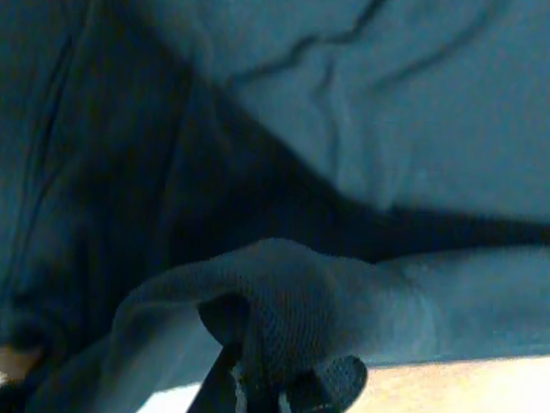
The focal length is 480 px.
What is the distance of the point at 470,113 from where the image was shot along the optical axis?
0.981 ft

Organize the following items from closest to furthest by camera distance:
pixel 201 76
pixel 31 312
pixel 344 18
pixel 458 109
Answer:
pixel 31 312
pixel 201 76
pixel 344 18
pixel 458 109

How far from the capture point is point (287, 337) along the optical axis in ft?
0.30

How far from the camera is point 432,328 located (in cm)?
25.9

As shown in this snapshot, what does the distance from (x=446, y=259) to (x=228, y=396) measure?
0.735 ft

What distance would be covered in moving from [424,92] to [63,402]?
0.814ft

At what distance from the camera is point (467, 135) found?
29.7cm

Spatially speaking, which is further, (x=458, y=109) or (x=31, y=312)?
(x=458, y=109)

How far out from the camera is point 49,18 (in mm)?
211

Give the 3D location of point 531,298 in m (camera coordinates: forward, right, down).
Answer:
(0.285, 0.152, 0.054)

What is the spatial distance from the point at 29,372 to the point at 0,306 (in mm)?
31

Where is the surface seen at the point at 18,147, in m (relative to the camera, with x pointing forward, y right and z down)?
(0.204, -0.113, -0.026)

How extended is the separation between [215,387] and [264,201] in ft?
0.57

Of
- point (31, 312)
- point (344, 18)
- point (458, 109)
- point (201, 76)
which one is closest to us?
point (31, 312)

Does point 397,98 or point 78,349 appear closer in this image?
point 78,349

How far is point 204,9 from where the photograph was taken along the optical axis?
0.783 feet

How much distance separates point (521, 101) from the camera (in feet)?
1.04

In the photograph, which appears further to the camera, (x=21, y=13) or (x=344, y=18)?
(x=344, y=18)

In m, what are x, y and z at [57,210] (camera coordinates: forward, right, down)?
(0.207, -0.096, 0.002)

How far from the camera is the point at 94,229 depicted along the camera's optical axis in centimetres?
21.2

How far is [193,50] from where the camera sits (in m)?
0.23

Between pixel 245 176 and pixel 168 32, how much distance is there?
0.263 feet

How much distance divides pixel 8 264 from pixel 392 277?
179 millimetres
